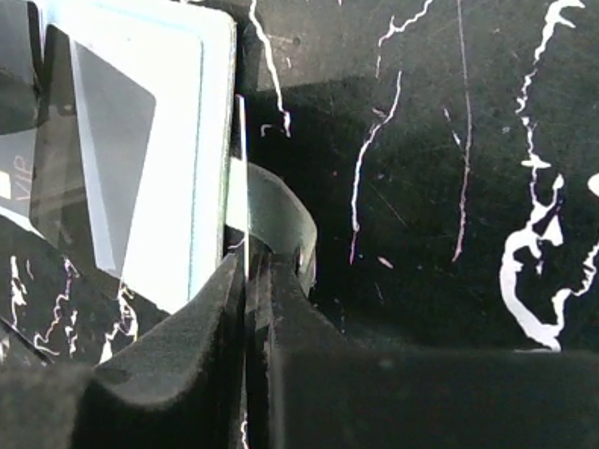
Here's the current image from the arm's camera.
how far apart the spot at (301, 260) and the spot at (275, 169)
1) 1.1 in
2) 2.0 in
1)
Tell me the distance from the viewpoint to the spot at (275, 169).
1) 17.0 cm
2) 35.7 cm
1)
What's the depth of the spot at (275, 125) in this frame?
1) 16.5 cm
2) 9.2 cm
1)
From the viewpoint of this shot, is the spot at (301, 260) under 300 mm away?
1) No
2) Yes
2)
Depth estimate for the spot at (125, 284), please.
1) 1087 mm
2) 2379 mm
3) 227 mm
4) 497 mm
3)
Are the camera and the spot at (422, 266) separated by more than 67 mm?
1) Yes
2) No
1)
